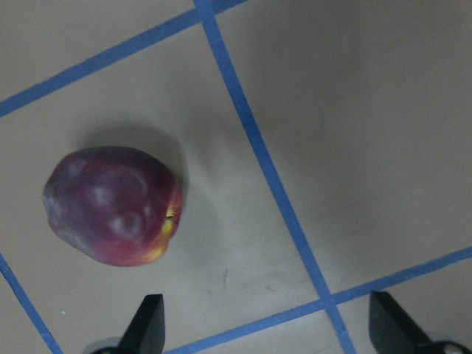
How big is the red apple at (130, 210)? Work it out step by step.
Real size ≈ 9.2 cm
Endpoints: (53, 172), (173, 232)
Size in pixels = √((173 - 53)² + (232 - 172)²) = 134 px
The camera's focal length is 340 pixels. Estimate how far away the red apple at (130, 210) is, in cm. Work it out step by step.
Depth = focal length · real size / size in pixels = 340 · 9.2 / 134 = 23.3 cm
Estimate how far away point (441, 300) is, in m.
0.263
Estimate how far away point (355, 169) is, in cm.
24.4
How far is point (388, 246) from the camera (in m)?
0.256
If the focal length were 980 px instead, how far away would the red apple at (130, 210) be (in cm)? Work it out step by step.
Depth = focal length · real size / size in pixels = 980 · 9.2 / 134 = 67.3 cm
